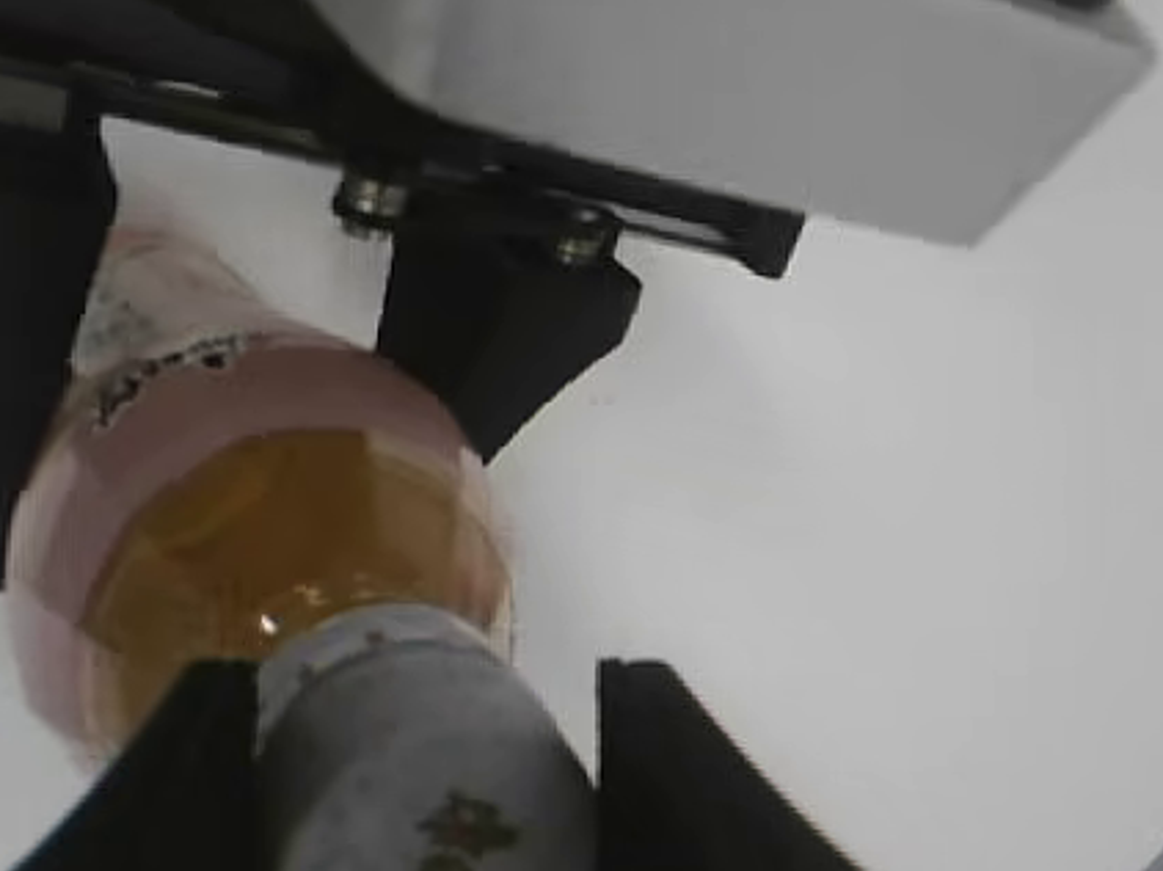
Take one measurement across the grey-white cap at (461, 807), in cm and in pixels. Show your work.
Physical size ≈ 2.7 cm
Opposite edges: (262, 820), (590, 799)
Apparent size = √((590 − 262)² + (820 − 799)²) = 329 px
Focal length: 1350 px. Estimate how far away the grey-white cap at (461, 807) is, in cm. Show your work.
Depth = focal length × physical size ÷ apparent size = 1350 × 2.7 ÷ 329 = 11.1 cm
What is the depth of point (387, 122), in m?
0.152
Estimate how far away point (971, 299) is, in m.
0.378
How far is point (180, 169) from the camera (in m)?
0.294
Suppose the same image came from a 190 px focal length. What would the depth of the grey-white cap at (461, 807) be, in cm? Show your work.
Depth = focal length × physical size ÷ apparent size = 190 × 2.7 ÷ 329 = 1.6 cm
